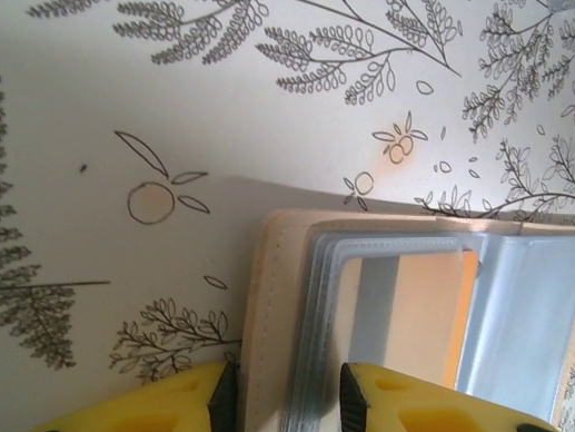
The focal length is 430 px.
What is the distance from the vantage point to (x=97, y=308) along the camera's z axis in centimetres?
7.7

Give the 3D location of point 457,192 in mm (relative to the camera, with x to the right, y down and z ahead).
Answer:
(50, -7, 128)

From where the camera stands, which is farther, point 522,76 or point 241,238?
point 522,76

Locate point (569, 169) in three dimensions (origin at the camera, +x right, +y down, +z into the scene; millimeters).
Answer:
(107, -17, 164)

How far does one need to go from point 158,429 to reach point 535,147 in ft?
0.471

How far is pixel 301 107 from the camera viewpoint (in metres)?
0.094

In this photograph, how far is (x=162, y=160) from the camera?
3.11 inches

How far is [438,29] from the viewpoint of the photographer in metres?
0.112

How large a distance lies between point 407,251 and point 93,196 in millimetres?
70

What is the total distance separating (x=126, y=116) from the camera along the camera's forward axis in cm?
7.4

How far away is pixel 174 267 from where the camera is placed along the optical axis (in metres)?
0.084

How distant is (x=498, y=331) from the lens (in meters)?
0.143

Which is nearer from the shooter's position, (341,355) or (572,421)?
(341,355)

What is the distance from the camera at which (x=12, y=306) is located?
0.069 metres

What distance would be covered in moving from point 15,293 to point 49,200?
1.6 centimetres

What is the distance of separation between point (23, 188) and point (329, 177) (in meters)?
0.062

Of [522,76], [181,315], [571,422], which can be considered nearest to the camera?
[181,315]

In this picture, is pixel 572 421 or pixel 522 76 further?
pixel 572 421

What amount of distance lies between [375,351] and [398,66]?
0.228 ft

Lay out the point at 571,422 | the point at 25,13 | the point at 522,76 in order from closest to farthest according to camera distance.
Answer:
the point at 25,13 < the point at 522,76 < the point at 571,422

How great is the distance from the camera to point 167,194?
0.264 ft

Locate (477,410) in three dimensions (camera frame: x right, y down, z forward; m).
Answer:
(0.030, 0.030, 0.067)
